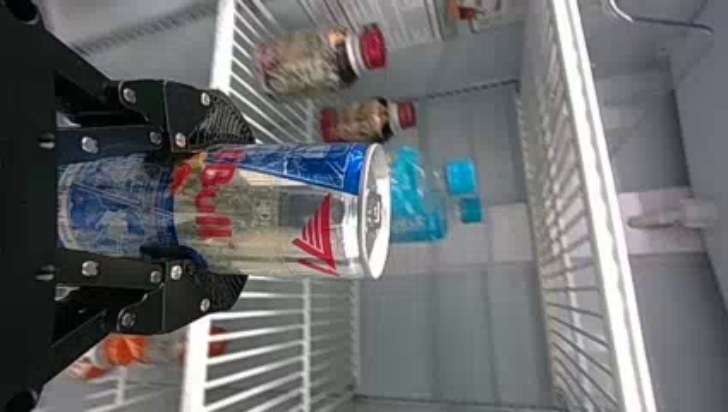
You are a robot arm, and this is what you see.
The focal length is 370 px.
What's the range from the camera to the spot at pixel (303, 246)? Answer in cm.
~12.9 cm
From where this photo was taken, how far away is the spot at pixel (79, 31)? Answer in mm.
~444 mm
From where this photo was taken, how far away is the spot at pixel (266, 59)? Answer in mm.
~371 mm
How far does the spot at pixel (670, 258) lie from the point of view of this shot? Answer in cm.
~47.5 cm
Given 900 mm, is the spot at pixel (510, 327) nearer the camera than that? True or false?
true
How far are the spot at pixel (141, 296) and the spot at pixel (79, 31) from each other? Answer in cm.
~48.5 cm
